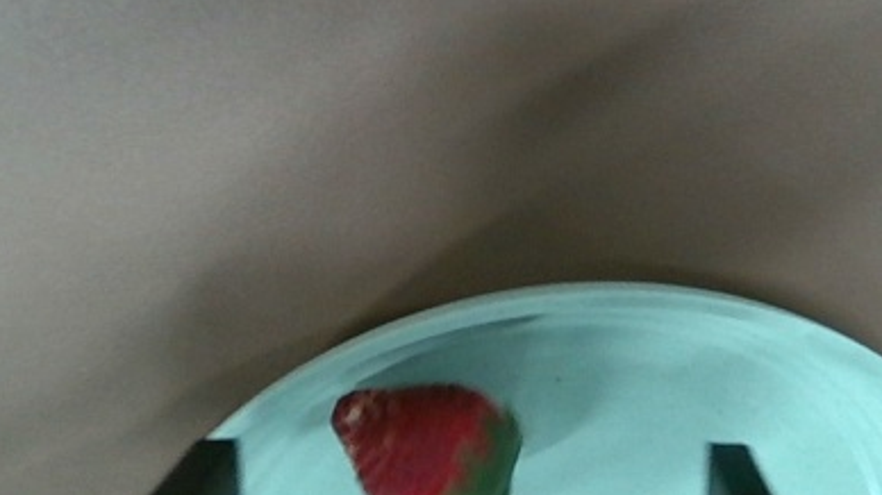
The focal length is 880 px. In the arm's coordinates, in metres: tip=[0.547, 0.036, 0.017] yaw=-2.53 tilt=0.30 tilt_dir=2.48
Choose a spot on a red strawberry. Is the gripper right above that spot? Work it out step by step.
Red strawberry: pixel (428, 446)
Spot straight below the gripper: (473, 445)
Error right in the picture: about -0.009 m
Error up in the picture: about 0.001 m
Picture right, in the arm's axes = (cos(yaw), sin(yaw)) = (cos(-2.53), sin(-2.53)) = (-0.819, -0.574)
Picture up, in the arm's axes = (-sin(yaw), cos(yaw)) = (0.574, -0.819)
Move = error right * picture right + error up * picture up = -0.009 * (-0.819, -0.574) + 0.001 * (0.574, -0.819) = (0.008, 0.004) m
Goal = tip + move = (0.547, 0.036) + (0.008, 0.004) = (0.555, 0.040) m
Distance to move = sqrt(0.008^2 + 0.004^2) = 0.009 m
Lined up (within 0.02 m)? 0.009 < 0.02, so yes
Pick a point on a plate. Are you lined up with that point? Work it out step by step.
Plate: pixel (621, 375)
Spot straight below the gripper: (473, 445)
Error right in the picture: about 0.031 m
Error up in the picture: about 0.005 m
Picture right, in the arm's axes = (cos(yaw), sin(yaw)) = (cos(-2.53), sin(-2.53)) = (-0.819, -0.574)
Picture up, in the arm's axes = (-sin(yaw), cos(yaw)) = (0.574, -0.819)
Move = error right * picture right + error up * picture up = 0.031 * (-0.819, -0.574) + 0.005 * (0.574, -0.819) = (-0.023, -0.022) m
Goal = tip + move = (0.547, 0.036) + (-0.023, -0.022) = (0.524, 0.014) m
Distance to move = sqrt((-0.023)^2 + (-0.022)^2) = 0.032 m
Lined up (within 0.02 m)? 0.032 >= 0.02, so no
